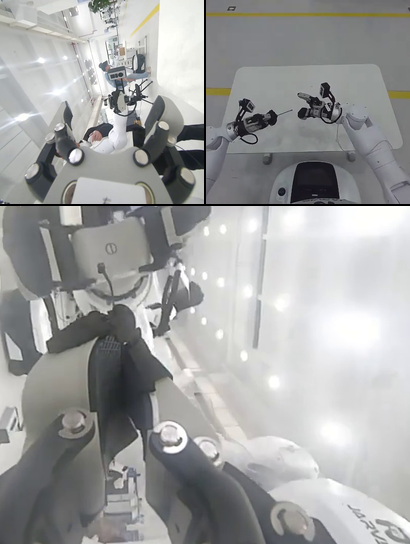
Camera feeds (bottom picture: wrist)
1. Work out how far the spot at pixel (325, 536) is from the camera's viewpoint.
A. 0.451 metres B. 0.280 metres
A
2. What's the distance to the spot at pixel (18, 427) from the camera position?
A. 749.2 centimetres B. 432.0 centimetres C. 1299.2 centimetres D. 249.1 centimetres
D
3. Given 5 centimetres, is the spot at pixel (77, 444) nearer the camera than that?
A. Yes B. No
B
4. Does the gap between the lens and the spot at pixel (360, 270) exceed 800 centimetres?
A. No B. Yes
A
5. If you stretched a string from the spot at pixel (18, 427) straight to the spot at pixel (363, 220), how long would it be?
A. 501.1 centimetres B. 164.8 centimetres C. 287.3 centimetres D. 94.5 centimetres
A
